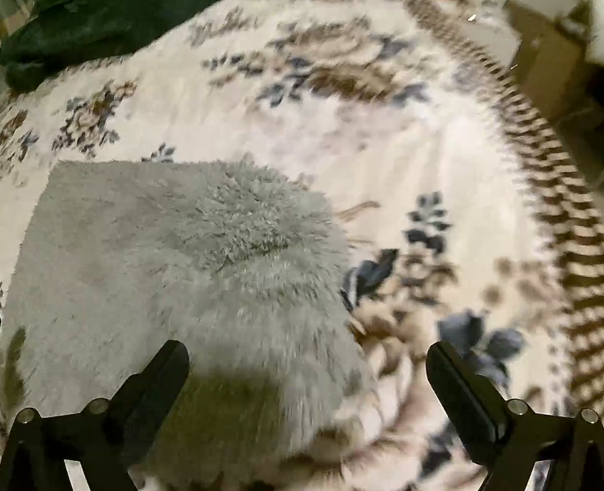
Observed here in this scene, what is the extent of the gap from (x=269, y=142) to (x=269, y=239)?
0.404 ft

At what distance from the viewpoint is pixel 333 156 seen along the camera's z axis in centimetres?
29.9

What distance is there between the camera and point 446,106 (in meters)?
0.350

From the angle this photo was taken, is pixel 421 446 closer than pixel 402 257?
Yes

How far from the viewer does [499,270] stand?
0.758 ft

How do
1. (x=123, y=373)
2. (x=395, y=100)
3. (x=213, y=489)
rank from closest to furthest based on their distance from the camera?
(x=213, y=489)
(x=123, y=373)
(x=395, y=100)

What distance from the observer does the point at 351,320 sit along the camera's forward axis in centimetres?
22.2

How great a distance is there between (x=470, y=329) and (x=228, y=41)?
0.591 m

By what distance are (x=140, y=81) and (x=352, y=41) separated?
0.382 metres

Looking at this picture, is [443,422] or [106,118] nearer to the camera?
[443,422]

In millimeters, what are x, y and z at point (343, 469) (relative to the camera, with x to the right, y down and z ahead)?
(29, 159, 167)

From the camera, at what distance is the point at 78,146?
1.077ft

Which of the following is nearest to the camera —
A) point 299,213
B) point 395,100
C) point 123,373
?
point 123,373

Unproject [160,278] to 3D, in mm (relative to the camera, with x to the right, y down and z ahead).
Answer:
(-122, 27, 236)

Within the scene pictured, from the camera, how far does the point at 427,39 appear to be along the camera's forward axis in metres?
0.480

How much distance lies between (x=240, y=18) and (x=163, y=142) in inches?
17.84

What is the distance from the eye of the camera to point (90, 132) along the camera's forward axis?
0.342 m

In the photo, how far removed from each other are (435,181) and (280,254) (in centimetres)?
17.6

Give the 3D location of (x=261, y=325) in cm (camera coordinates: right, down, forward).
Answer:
(-3.1, 6.1, 22.0)

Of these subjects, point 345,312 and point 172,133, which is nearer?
point 345,312

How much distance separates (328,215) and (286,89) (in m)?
0.211

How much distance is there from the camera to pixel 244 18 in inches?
20.73

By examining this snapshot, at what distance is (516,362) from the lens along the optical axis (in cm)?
19.1
